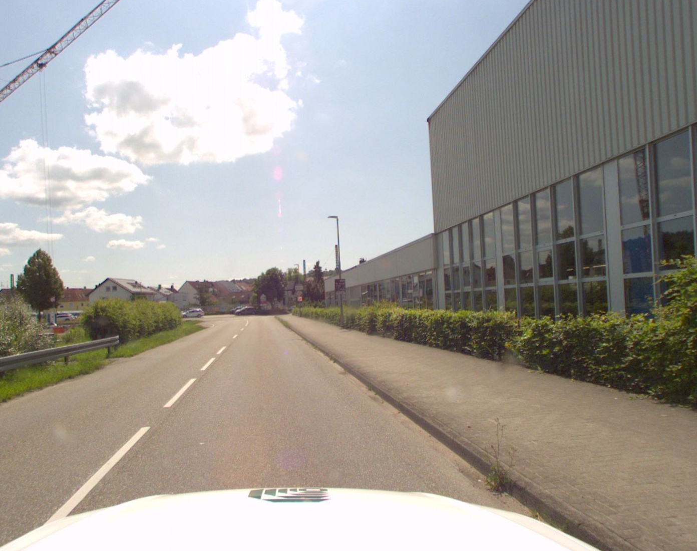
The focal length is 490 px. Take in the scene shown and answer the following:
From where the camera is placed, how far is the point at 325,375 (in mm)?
10505

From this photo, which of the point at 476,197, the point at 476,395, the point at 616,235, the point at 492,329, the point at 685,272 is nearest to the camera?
the point at 685,272

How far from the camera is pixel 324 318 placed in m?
38.5

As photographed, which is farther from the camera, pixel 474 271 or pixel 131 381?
pixel 474 271

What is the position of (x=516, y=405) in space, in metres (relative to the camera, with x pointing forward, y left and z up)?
(6.27, -2.01, -1.60)

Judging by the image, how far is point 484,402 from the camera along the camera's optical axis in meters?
6.60

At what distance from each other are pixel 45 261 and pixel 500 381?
74.6m

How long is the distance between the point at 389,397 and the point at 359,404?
1.59 ft

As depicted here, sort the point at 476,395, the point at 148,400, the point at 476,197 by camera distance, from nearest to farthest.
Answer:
1. the point at 476,395
2. the point at 148,400
3. the point at 476,197

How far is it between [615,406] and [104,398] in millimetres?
7762

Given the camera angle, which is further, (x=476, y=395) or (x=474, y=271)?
(x=474, y=271)

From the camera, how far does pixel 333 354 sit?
44.0ft

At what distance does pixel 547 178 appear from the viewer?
1401cm

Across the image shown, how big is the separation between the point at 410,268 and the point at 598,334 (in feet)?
58.0

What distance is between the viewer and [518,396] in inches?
270

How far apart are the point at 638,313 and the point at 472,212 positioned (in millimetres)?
10886

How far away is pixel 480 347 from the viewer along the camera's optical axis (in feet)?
37.1

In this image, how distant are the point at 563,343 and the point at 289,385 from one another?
471 cm

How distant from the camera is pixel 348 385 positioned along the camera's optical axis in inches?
361

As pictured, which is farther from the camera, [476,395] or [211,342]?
[211,342]

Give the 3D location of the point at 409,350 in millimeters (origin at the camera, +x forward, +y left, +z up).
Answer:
(13430, -1536, -2032)

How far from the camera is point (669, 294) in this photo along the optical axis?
6222 mm

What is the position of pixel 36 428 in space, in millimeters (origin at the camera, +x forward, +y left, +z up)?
(6184, 4403, -2110)
